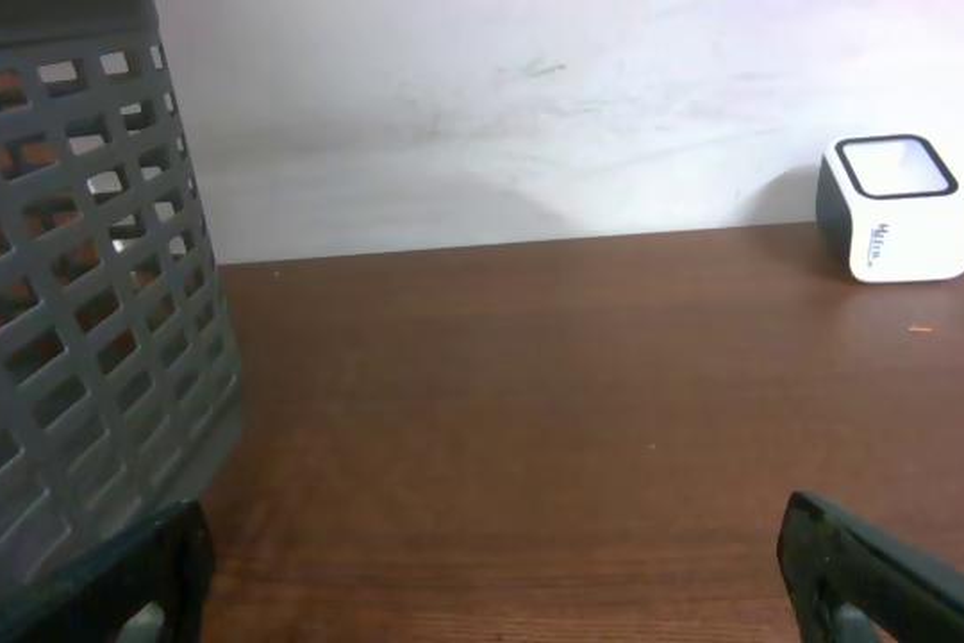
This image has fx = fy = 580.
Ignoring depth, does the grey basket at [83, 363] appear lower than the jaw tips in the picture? no
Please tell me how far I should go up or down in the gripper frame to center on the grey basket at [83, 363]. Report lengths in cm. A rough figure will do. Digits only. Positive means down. 5
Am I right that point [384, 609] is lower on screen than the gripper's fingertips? yes
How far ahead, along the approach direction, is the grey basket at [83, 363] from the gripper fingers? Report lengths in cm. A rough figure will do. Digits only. 14
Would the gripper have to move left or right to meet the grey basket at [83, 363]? left
